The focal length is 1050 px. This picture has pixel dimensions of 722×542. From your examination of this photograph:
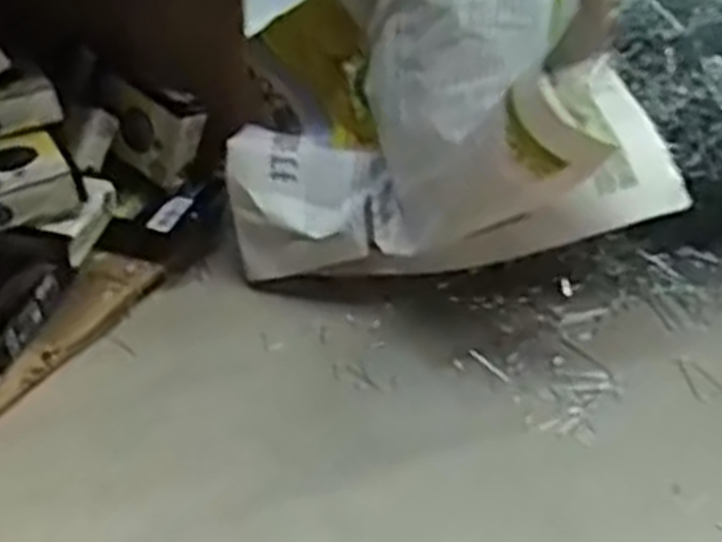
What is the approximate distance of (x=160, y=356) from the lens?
0.554 metres

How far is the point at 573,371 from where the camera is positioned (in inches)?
21.85

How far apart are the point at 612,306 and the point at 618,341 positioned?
29 millimetres

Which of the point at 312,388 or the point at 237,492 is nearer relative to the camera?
the point at 237,492

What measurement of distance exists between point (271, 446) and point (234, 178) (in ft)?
0.511

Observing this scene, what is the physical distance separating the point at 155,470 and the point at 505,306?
0.703 feet

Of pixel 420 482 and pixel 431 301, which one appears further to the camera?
pixel 431 301

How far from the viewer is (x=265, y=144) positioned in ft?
1.911

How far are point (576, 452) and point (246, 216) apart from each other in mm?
217

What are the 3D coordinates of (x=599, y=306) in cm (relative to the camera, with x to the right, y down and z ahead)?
(13.6, 2.0, 59.2)

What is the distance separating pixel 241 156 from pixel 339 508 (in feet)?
0.673

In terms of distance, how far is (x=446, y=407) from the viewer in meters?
0.527

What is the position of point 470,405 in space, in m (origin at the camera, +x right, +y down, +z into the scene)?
(0.055, 0.068, 0.530)

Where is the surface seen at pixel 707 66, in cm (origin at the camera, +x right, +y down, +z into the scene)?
(19.2, -11.3, 57.3)

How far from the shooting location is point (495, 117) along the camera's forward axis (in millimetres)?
456

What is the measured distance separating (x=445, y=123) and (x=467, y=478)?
0.169 meters

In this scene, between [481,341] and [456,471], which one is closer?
[456,471]

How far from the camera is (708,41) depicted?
0.570 m

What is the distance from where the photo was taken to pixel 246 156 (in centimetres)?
58.0

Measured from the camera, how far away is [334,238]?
1.834ft

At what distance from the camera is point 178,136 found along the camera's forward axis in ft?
1.902
